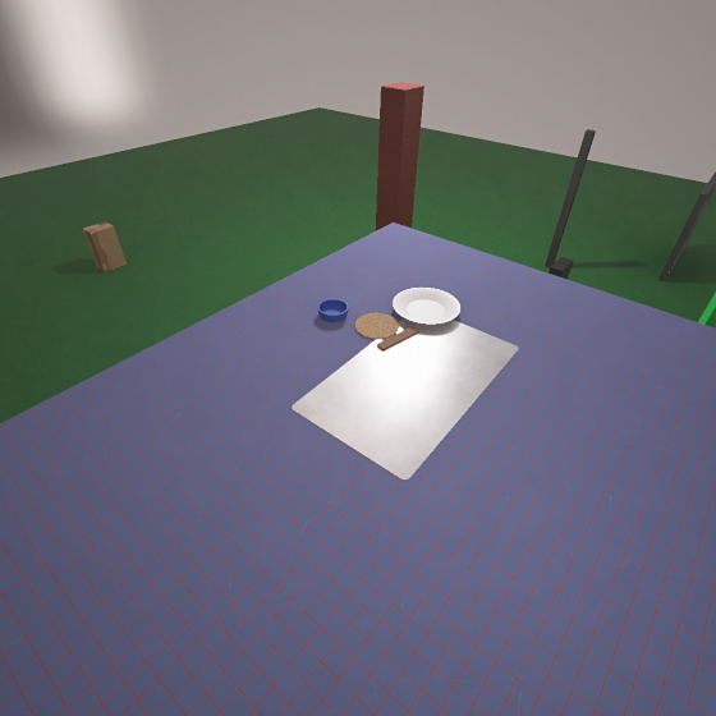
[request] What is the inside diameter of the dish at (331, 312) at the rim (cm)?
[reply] About 7 cm
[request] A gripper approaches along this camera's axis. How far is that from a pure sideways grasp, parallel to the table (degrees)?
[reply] About 39 deg
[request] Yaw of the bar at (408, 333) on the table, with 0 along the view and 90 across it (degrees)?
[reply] About 51 deg
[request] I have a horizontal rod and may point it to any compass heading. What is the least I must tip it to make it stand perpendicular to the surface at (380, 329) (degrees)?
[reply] About 90 deg
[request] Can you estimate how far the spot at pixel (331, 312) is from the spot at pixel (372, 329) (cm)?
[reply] About 12 cm
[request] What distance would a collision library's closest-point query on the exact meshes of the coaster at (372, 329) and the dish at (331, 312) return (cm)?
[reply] About 3 cm
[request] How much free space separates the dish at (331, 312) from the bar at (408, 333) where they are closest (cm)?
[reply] About 13 cm
